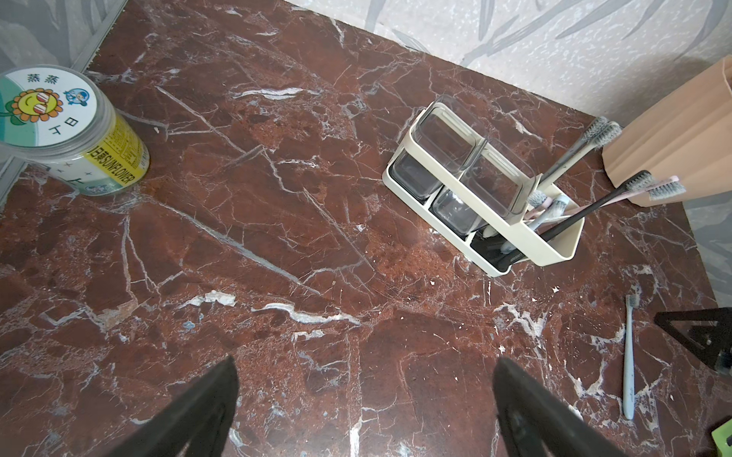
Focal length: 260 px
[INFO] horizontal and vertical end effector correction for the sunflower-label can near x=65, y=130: Left 9.9 inches, up 2.3 inches.
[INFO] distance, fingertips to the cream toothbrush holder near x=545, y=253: 11.2 inches.
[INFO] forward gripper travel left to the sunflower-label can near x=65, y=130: 6.4 inches.
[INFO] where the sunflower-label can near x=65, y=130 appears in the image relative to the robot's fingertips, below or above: Above.
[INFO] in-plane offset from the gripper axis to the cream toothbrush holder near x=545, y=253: Right 8.1 inches, down 2.7 inches.
